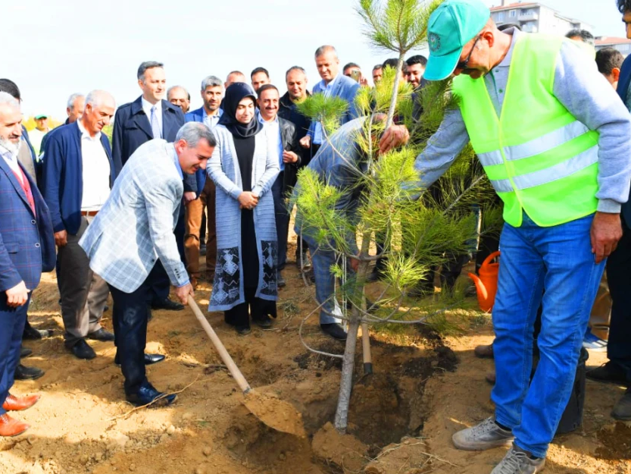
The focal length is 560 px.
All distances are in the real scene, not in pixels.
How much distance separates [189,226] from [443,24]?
12.0 feet

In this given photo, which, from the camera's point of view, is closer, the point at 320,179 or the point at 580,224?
the point at 580,224

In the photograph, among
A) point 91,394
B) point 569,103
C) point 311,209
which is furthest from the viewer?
point 91,394

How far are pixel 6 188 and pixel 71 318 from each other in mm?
1319

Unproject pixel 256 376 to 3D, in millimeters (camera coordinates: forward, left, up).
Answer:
(3766, 403, -947)

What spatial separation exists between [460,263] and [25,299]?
9.39 feet

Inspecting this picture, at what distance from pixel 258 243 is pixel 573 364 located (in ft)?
8.28

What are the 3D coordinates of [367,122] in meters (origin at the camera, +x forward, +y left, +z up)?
(2.91, -0.27, 0.59)

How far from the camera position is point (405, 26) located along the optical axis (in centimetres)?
258

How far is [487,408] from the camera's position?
117 inches

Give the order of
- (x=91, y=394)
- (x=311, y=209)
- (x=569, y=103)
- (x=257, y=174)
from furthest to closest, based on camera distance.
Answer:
(x=257, y=174)
(x=91, y=394)
(x=311, y=209)
(x=569, y=103)

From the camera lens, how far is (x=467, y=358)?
140 inches

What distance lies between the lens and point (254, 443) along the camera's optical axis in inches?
123

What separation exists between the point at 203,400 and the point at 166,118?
260 cm

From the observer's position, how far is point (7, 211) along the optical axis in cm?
303

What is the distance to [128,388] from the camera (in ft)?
10.9

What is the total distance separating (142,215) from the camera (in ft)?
10.4

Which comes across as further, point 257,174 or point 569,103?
point 257,174

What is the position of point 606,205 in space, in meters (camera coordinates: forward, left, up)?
(2.13, -1.08, 0.12)

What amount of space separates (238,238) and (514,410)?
2378 mm

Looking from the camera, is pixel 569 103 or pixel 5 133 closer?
pixel 569 103

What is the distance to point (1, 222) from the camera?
303 centimetres

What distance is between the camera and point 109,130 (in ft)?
45.3
